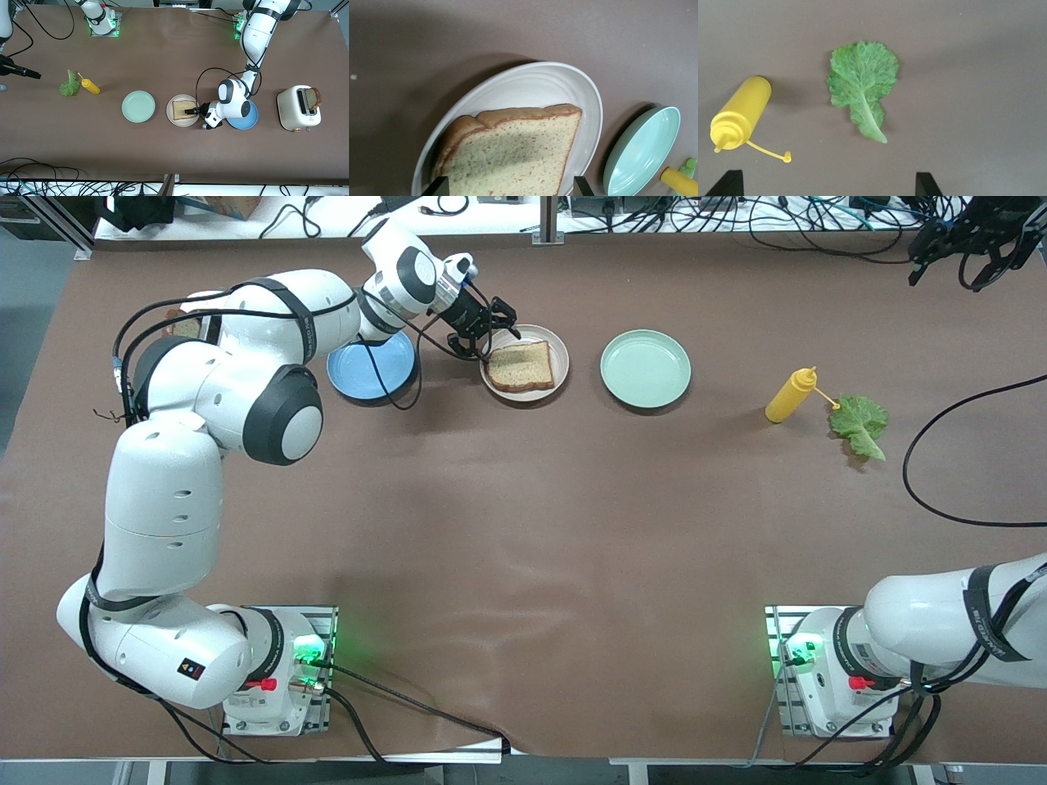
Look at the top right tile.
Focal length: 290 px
How far is the lettuce at (864,81) from me, looking through this camera (mm)? 466 millimetres or so.
What horizontal-and-vertical displacement aligns the gripper with the lettuce at (864,81) (mm)? 34 millimetres to the right and 10 millimetres up.
